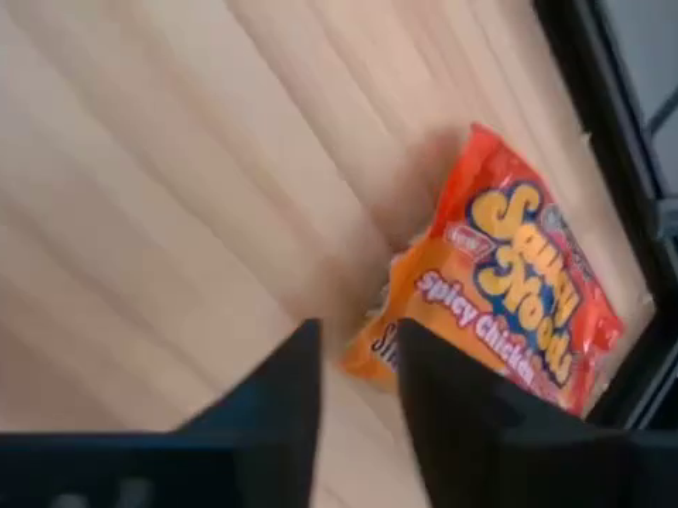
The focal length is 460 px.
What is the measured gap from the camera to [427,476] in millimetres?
86

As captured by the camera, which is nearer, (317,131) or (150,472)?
(150,472)

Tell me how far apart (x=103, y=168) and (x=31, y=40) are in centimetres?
3.9

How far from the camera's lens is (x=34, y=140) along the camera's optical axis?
12.8 centimetres

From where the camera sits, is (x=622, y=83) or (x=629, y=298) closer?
(x=622, y=83)

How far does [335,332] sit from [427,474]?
100 mm

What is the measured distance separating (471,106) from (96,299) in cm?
17.4

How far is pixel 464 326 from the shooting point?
0.558 ft

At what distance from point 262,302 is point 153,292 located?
0.126ft

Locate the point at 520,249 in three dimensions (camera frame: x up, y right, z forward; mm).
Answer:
(2, 73, 189)

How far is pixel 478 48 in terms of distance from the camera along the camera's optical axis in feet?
0.693

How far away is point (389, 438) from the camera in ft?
0.663

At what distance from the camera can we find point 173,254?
15.0 cm

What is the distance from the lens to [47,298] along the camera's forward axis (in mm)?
132

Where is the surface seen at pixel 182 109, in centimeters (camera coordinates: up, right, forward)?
(4.7, -5.1, 14.8)

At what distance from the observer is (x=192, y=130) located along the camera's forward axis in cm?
15.0

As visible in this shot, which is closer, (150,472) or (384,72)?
(150,472)

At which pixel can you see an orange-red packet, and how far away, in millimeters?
(514, 304), 183 millimeters
